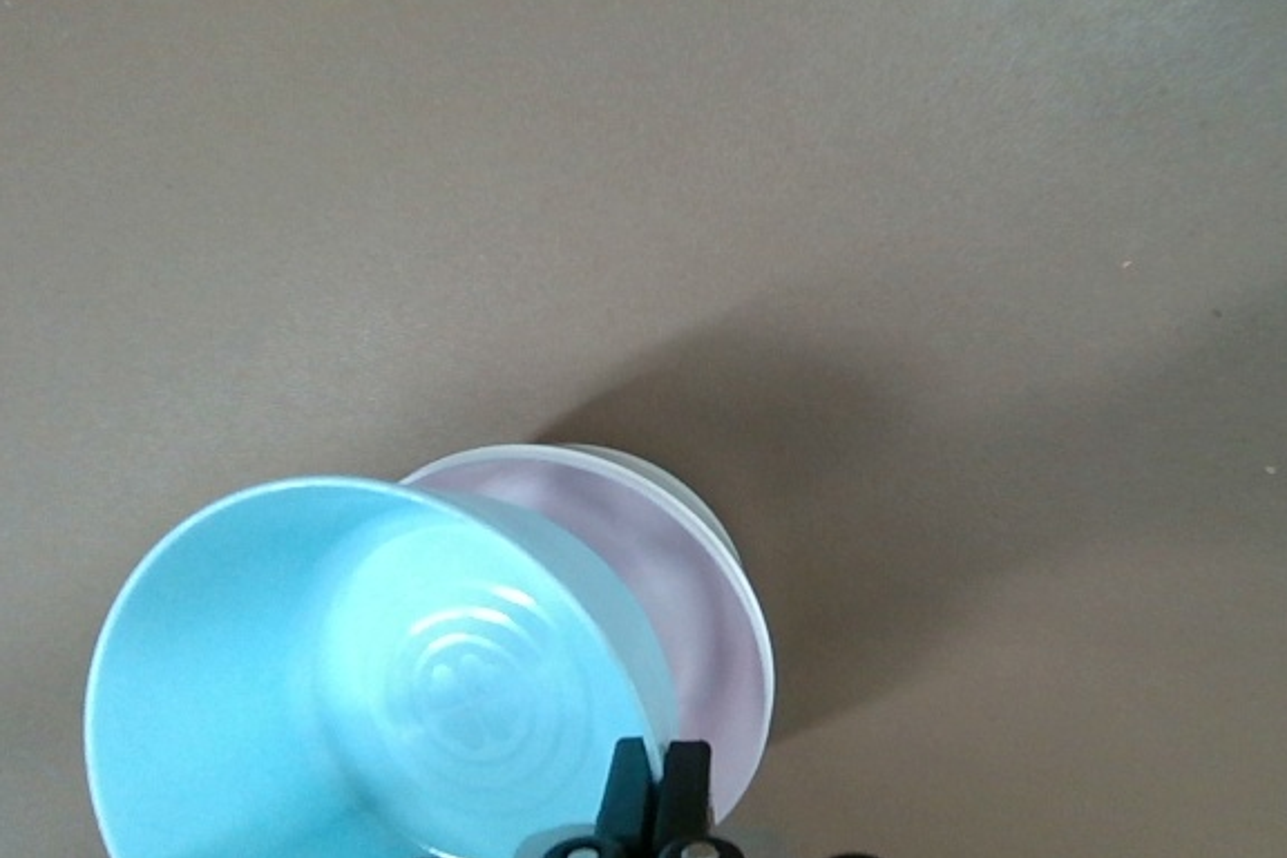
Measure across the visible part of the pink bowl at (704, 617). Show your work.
Real size: about 10.4 cm
Edge pixels: (508, 444), (769, 726)
Apparent size = sqrt((769 - 508)^2 + (726 - 444)^2) = 384 px
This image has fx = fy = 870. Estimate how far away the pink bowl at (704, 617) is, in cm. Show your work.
Distance from the camera = focal length * real size / apparent size = 870 * 10.4 / 384 = 23.6 cm
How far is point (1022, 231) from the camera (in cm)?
21.8
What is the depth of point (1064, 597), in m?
0.24
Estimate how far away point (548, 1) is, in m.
0.22
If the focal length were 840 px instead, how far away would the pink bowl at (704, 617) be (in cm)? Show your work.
Distance from the camera = focal length * real size / apparent size = 840 * 10.4 / 384 = 22.8 cm
